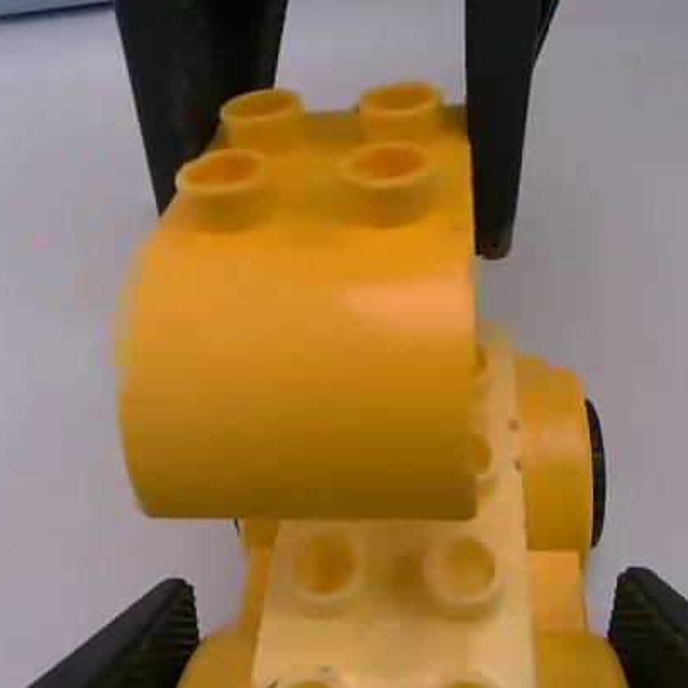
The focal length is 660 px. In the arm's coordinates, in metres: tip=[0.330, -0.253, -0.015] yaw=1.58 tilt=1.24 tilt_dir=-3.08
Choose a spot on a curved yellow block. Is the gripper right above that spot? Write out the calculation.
Curved yellow block: pixel (297, 377)
Going straight down, the gripper lands at: (404, 612)
Error right in the picture ≈ -0.001 m
Error up in the picture ≈ -0.003 m
Picture right, in the arm's axes = (cos(yaw), sin(yaw)) = (cos(1.58), sin(1.58)) = (-0.009, 1.000)
Picture up, in the arm's axes = (-sin(yaw), cos(yaw)) = (-1.000, -0.009)
Move = error right * picture right + error up * picture up = -0.001 * (-0.009, 1.000) + (-0.003) * (-1.000, -0.009) = (0.003, -0.001) m
Goal = tip + move = (0.330, -0.253) + (0.003, -0.001) = (0.333, -0.254) m
Distance to move = sqrt(0.003^2 + (-0.001)^2) = 0.003 m
Lined up (within 0.02 m)? 0.003 < 0.02, so yes
